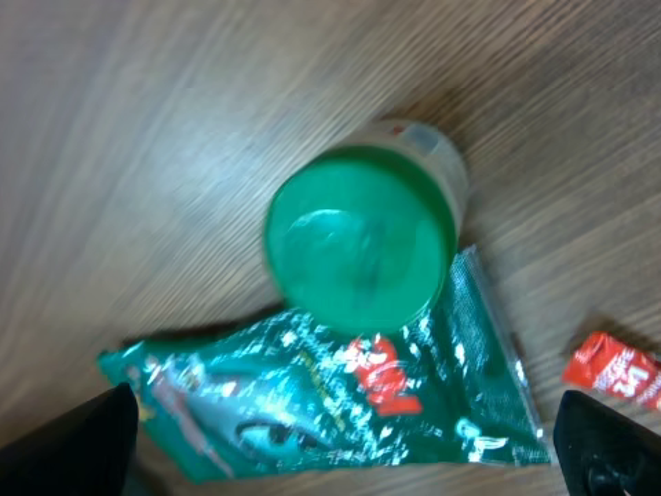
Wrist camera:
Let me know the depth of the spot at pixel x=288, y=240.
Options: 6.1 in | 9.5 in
6.1 in
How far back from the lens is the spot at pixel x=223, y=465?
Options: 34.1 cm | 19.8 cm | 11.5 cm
34.1 cm
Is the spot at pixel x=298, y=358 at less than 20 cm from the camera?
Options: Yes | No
No
